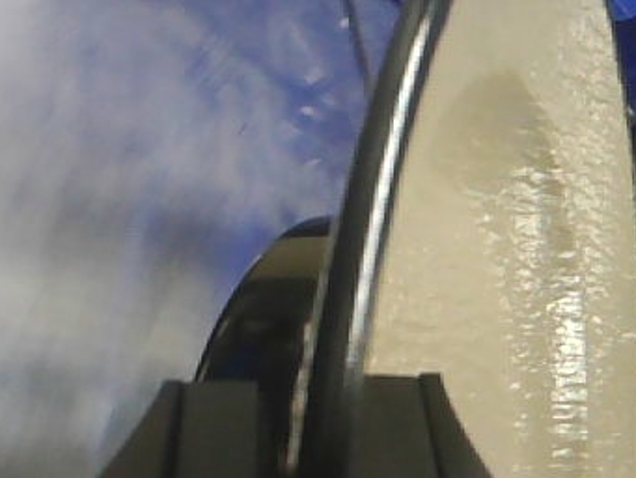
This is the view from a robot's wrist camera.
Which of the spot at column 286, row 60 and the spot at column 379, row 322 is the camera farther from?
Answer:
spot at column 286, row 60
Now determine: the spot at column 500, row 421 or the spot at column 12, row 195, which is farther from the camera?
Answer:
spot at column 12, row 195
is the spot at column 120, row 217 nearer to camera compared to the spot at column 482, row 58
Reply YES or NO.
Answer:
NO
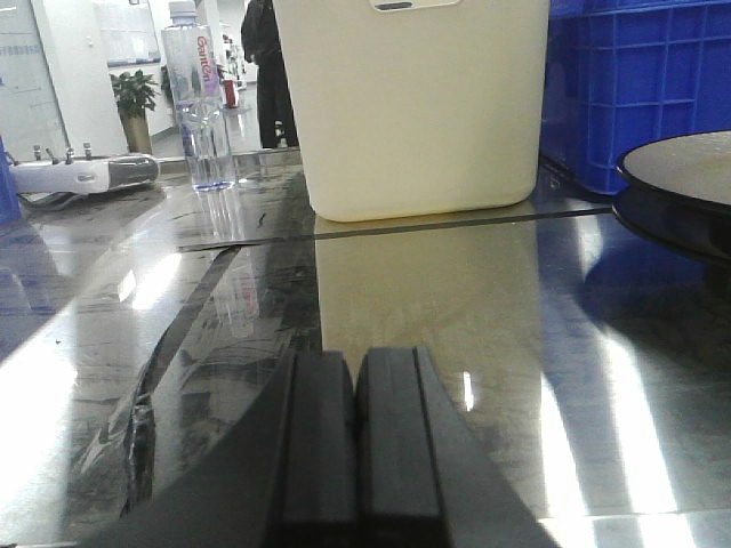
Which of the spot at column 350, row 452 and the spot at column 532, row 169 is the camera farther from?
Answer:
spot at column 532, row 169
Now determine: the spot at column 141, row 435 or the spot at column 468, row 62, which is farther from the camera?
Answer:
spot at column 468, row 62
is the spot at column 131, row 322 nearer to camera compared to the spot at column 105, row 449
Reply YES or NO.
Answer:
NO
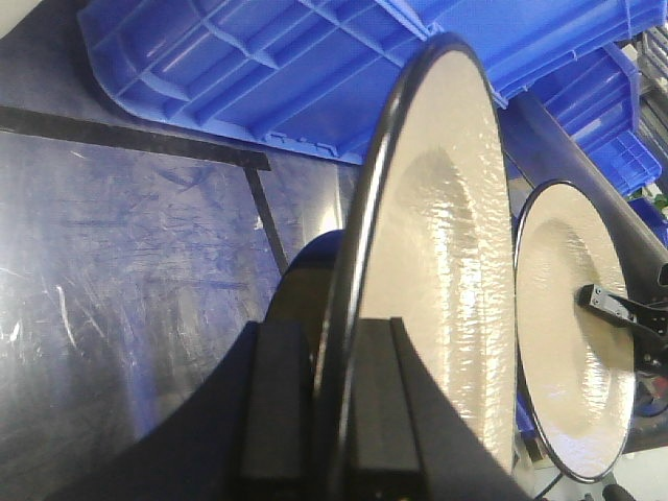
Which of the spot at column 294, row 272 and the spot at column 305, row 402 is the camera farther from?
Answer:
spot at column 294, row 272
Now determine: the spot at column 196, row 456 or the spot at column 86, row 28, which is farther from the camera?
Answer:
spot at column 86, row 28
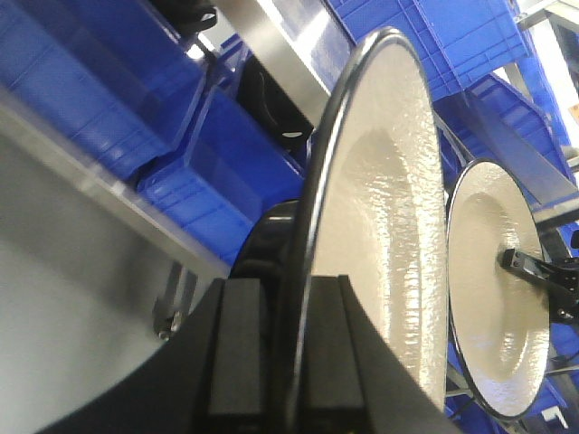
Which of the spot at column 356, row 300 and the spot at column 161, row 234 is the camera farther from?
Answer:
spot at column 161, row 234
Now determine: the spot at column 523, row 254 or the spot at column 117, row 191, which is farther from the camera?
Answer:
spot at column 117, row 191
